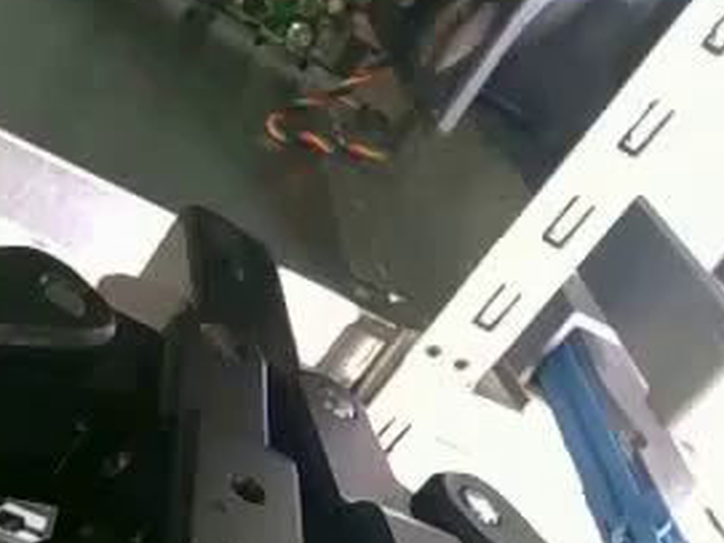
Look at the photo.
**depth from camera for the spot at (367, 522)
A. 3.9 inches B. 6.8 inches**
A.

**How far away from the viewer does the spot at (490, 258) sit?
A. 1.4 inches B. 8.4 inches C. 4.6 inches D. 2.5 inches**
B.

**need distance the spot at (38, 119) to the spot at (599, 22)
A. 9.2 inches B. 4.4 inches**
B.

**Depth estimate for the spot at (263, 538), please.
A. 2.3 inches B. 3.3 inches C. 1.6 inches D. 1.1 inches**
B.

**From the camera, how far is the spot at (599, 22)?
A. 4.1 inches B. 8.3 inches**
B.

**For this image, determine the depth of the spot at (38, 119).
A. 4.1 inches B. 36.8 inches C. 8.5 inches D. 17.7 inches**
C.

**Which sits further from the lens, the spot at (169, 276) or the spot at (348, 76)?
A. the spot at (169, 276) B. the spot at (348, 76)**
B.

